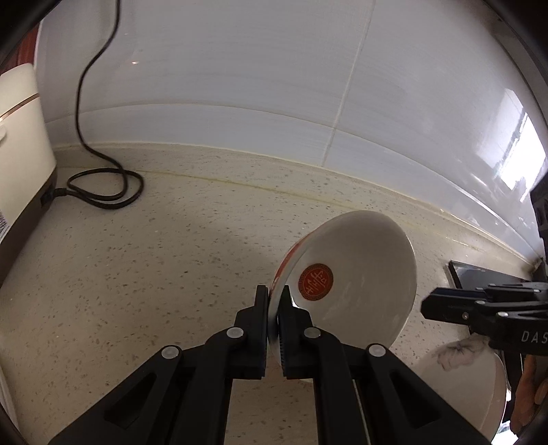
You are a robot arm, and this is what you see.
Do you know how wide the red seal is? I need it in inches. Roughly is fine.
I'd estimate 1 inch.
At what distance from the camera does the white bowl @ [355, 268] appear? I need it in inches. Roughly is fine.
It's roughly 5 inches from the lens.
What distance is the red seal from the camera at? I need it in inches. Roughly is fine.
Roughly 5 inches.
